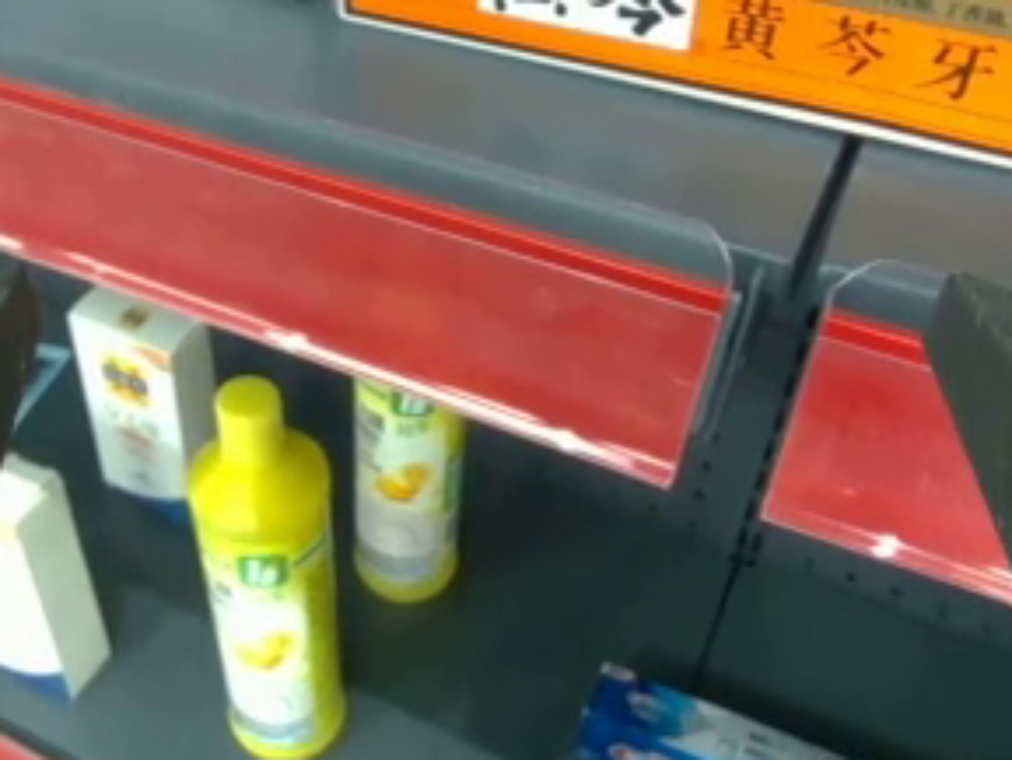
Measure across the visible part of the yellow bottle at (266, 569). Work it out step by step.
True size ≈ 5.5 cm
Endpoints: (206, 573), (335, 565)
Size in pixels = √((335 − 206)² + (573 − 565)²) = 129 px
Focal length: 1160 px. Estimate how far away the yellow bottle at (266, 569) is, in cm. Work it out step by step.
Depth = focal length × true size / size in pixels = 1160 × 5.5 / 129 = 49.5 cm
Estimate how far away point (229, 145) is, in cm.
25.4
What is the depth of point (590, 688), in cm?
61.3
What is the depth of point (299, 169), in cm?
24.7
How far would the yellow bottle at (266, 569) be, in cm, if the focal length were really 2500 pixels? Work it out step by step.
Depth = focal length × true size / size in pixels = 2500 × 5.5 / 129 = 106.6 cm
